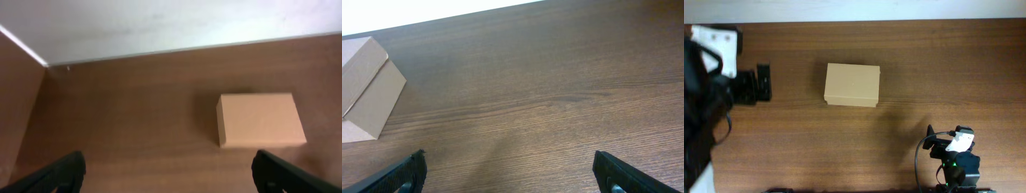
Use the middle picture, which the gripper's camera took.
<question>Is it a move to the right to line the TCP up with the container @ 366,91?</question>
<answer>no</answer>
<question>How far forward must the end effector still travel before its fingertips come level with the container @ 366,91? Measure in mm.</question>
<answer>161 millimeters</answer>
